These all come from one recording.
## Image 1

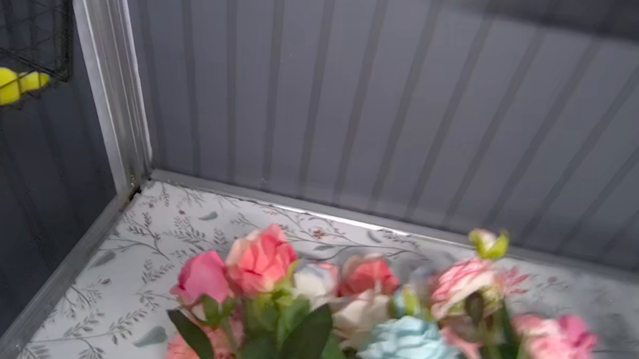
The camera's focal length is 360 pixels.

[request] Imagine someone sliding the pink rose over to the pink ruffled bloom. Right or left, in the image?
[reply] right
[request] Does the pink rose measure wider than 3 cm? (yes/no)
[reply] yes
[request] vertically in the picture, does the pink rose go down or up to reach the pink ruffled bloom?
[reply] down
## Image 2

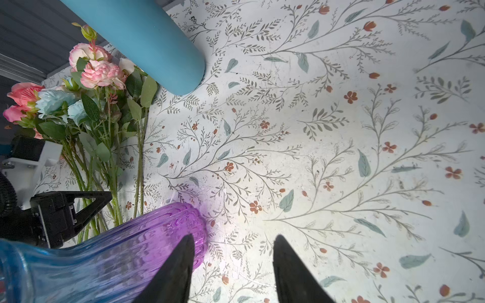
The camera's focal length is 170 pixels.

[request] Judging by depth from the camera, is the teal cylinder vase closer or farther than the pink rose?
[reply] closer
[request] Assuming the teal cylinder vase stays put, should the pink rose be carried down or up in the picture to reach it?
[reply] up
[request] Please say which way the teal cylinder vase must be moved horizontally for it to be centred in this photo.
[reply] right
